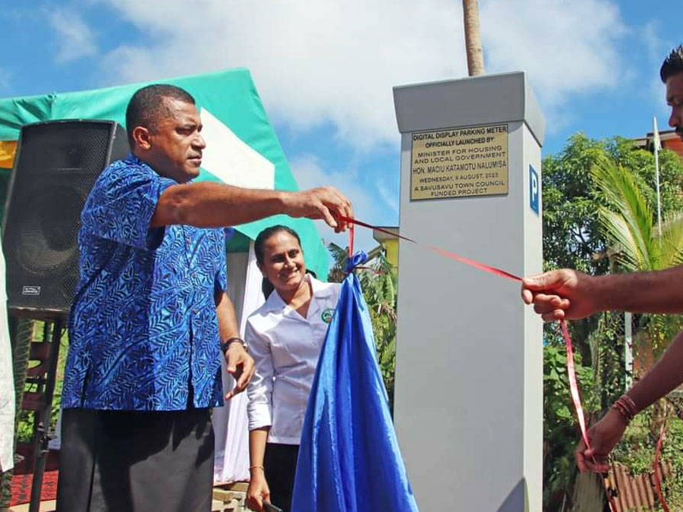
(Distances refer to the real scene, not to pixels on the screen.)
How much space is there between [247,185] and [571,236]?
1134cm

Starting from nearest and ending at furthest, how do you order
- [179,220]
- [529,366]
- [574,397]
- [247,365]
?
[574,397], [179,220], [247,365], [529,366]

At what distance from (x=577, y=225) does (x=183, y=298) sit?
1527 centimetres

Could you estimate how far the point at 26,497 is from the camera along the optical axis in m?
6.56

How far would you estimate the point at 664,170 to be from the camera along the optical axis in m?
17.7

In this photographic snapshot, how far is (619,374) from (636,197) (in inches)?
81.8

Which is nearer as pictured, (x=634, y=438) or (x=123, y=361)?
(x=123, y=361)

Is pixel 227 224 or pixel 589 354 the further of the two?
pixel 589 354

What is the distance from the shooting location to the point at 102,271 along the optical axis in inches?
91.4

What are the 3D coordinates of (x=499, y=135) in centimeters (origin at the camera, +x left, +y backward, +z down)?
(-91, -415, -69)

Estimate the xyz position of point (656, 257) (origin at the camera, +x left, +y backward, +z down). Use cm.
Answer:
(-353, -809, 2)

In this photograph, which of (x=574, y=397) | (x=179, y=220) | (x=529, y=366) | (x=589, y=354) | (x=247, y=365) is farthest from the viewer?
(x=589, y=354)

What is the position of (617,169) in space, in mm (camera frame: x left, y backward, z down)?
(-3287, -8600, -1031)

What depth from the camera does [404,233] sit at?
440 cm

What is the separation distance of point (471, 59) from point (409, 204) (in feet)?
12.4

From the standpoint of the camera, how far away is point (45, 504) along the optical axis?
235 inches

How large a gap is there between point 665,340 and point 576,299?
23.7 ft

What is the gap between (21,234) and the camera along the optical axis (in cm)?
446

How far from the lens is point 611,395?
760cm

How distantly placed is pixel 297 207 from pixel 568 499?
16.4ft

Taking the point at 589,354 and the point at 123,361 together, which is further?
the point at 589,354

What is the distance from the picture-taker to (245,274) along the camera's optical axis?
25.8 ft

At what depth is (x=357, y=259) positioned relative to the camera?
265 centimetres
